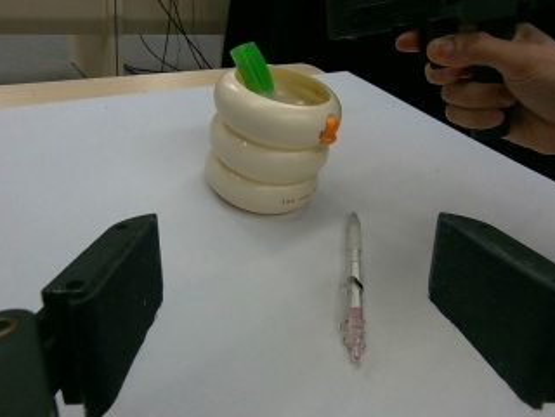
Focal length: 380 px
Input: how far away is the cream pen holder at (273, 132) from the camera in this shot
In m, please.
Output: 0.27 m
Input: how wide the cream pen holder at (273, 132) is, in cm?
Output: 10 cm
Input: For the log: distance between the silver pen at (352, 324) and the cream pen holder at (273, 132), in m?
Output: 0.14 m
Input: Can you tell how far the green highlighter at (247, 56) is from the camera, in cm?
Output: 29 cm
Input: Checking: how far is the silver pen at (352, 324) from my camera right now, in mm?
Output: 243 mm
